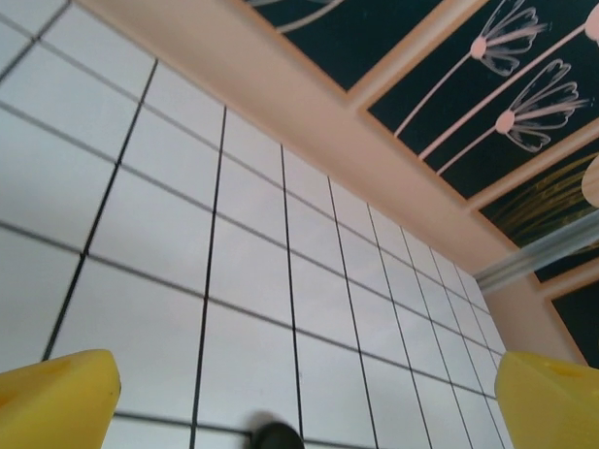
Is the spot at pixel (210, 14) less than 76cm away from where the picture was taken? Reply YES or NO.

YES

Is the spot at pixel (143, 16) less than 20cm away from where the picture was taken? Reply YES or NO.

NO

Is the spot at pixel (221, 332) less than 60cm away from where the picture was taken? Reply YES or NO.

YES

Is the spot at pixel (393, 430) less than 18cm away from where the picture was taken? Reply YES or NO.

NO

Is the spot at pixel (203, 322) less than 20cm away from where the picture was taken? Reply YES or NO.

NO

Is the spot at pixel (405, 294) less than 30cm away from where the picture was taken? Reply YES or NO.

NO

